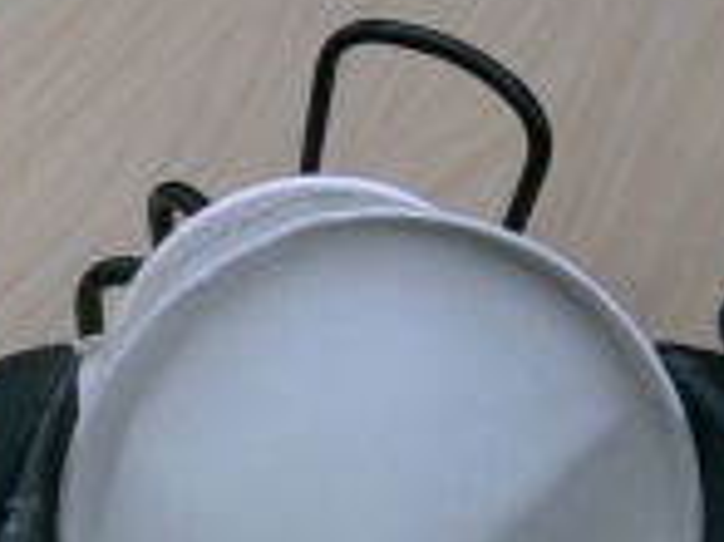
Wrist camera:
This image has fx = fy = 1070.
Query: Tell me how far into the scene pixel (711, 490) sits, measured from the camera. I need it in centimeters.
Result: 8.9 cm.
Query: What's the as-the-crow-flies distance from pixel (386, 332) to pixel (514, 362), in centimeters?
Result: 1.1 cm.
Query: What distance separates pixel (268, 125) from the camera, in centimeters?
Result: 44.7 cm.
Query: Which is farther away in this picture, pixel (637, 184) or pixel (435, 317)?
Result: Pixel (637, 184).
Query: How far away from the viewer does pixel (514, 362) sit, in centimeters?
Result: 8.7 cm.
